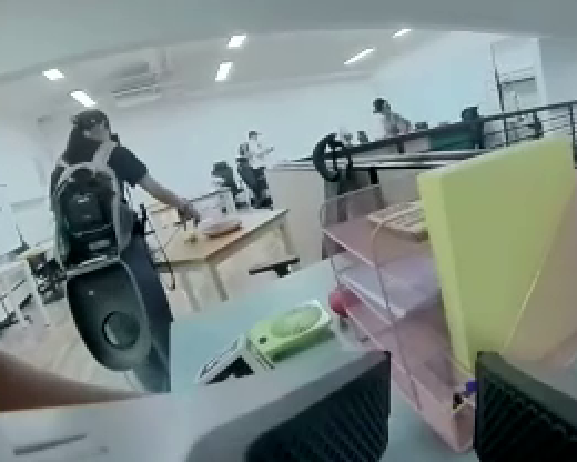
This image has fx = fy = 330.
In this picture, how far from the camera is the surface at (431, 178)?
Around 313mm
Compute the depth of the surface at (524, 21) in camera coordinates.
Around 3105mm
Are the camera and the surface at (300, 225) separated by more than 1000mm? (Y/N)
Y
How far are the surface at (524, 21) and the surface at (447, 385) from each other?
Around 4903mm
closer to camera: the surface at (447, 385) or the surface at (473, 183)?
The surface at (473, 183)
